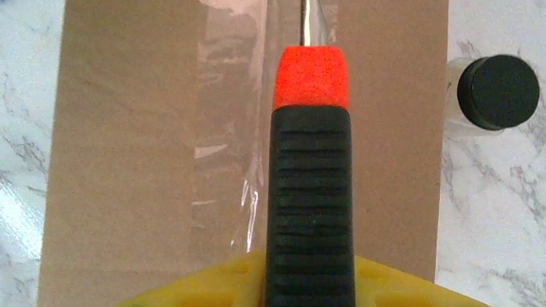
1. will need to grip the black cap at [498, 87], how wide is it
Around 45 millimeters, I'd say.
2. What depth would a depth sensor at the camera report for the black cap at [498, 87]?
The camera is 205 millimeters from the black cap at [498, 87].
